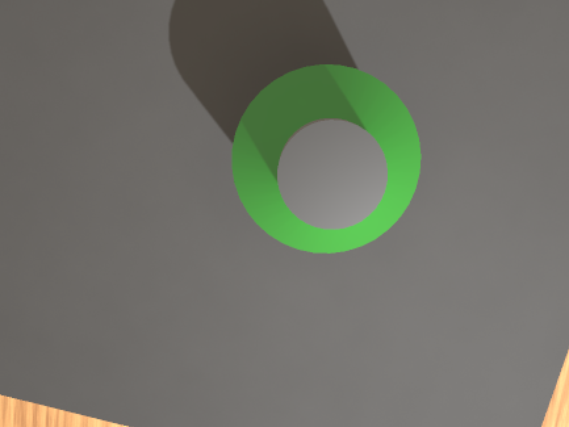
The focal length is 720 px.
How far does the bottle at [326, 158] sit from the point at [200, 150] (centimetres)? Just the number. 14
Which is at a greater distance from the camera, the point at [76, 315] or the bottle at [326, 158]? point at [76, 315]
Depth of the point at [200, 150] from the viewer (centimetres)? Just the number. 33
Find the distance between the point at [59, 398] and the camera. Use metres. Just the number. 0.35
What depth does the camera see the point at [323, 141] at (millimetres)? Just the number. 194
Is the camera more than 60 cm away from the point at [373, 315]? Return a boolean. false
